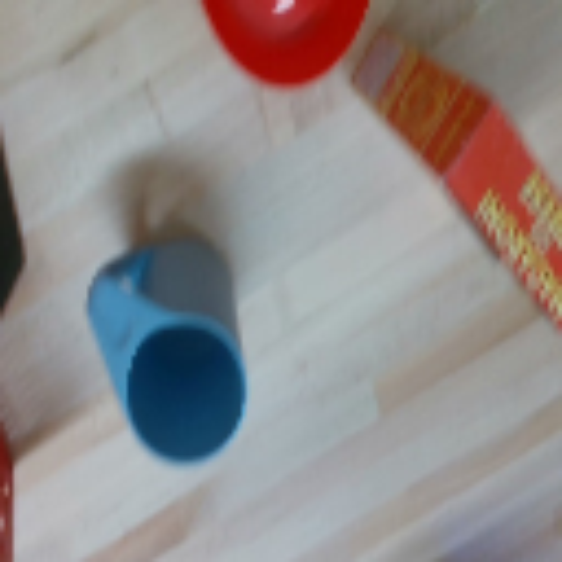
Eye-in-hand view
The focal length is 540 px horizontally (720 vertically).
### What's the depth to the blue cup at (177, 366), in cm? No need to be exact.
41 cm

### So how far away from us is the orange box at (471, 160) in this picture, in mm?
265 mm

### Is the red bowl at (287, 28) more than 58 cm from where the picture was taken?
no

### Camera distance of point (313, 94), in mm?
398 mm

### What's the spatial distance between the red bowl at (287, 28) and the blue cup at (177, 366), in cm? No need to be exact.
20 cm

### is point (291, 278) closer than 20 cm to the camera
no

